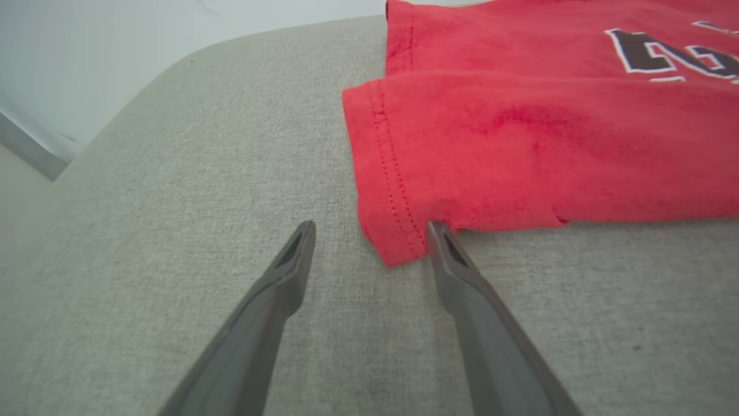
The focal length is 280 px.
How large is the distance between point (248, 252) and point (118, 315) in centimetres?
6.5

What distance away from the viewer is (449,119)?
0.383 feet

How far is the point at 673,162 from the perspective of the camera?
99mm

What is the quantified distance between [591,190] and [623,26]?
0.163 meters

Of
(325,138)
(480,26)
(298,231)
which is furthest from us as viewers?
(480,26)

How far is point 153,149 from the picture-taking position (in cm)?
19.8

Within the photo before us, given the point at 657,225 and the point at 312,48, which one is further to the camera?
the point at 312,48

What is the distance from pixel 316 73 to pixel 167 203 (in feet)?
0.455

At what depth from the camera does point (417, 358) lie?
3.87 inches

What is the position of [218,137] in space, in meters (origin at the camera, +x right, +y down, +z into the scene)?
(-0.099, -0.041, 0.188)

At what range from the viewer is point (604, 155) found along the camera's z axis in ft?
0.344

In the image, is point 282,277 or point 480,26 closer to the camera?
point 282,277

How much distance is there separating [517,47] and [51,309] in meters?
0.300

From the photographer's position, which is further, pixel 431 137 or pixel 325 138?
pixel 325 138

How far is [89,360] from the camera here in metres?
0.115

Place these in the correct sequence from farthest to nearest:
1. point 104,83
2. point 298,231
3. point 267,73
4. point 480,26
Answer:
point 104,83 → point 267,73 → point 480,26 → point 298,231

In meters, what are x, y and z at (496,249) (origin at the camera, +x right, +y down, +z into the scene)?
(0.051, 0.020, 0.112)

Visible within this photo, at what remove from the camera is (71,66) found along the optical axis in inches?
18.95

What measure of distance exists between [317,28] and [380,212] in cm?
28.3

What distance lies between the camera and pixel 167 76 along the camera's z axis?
1.000 ft

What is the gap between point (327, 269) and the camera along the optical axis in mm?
120

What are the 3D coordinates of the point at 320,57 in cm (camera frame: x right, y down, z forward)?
(-3.9, -12.2, 24.1)

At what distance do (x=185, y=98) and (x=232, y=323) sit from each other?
24.6cm
